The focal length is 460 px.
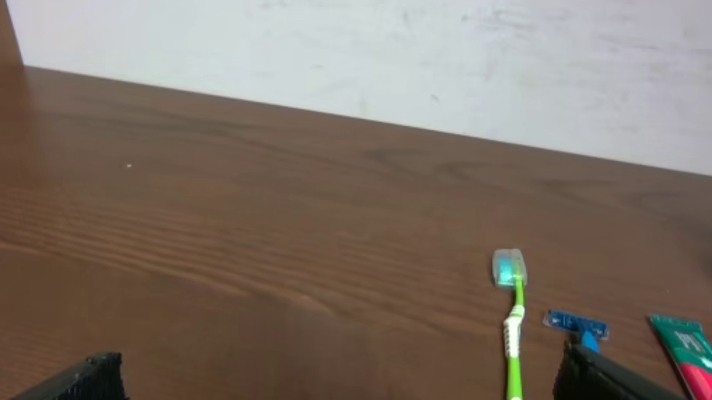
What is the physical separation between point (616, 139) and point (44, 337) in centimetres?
63.6

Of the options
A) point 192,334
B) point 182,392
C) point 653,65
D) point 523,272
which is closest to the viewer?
point 182,392

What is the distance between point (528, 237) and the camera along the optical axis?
0.429 m

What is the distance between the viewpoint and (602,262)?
0.412m

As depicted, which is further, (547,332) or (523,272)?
(523,272)

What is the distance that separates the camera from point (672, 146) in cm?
58.8

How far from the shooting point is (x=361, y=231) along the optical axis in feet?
1.329

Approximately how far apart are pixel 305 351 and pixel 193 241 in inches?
5.59

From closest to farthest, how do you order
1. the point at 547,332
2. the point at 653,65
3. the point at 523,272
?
the point at 547,332 < the point at 523,272 < the point at 653,65

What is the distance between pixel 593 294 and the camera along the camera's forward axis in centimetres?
37.3

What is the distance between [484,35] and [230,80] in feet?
1.089

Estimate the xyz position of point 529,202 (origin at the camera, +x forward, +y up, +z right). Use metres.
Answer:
(0.485, -0.002, 0.181)

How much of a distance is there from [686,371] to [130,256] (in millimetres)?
394

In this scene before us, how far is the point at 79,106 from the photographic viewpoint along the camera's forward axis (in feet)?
1.806

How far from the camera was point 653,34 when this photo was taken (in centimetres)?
52.4

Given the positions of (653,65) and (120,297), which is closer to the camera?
(120,297)

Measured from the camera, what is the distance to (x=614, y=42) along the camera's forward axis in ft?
1.751

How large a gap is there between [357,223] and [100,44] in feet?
1.551

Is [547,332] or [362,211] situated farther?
[362,211]

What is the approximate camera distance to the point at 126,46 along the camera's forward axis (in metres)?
0.611

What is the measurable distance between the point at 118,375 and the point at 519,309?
0.291 meters

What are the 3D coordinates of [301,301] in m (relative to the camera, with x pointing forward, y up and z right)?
(0.324, -0.073, -0.040)

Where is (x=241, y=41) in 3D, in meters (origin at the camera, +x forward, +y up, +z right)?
(0.587, 0.206, -0.150)
